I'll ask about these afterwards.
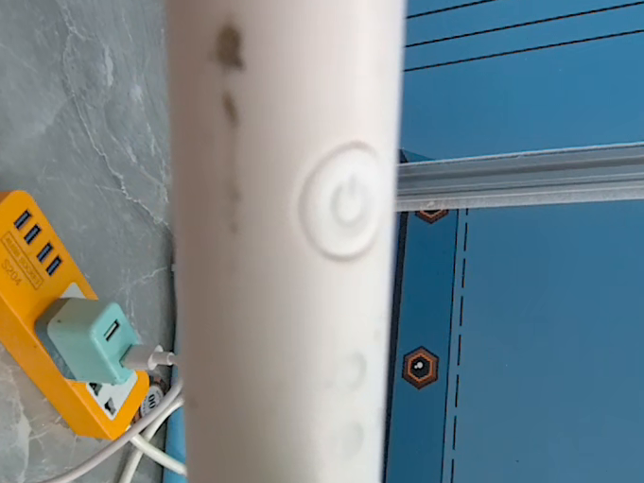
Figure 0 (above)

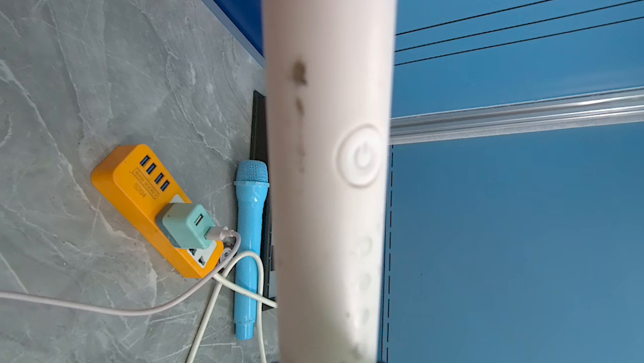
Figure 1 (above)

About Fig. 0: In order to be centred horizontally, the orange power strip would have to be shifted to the right.
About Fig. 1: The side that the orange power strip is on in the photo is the left.
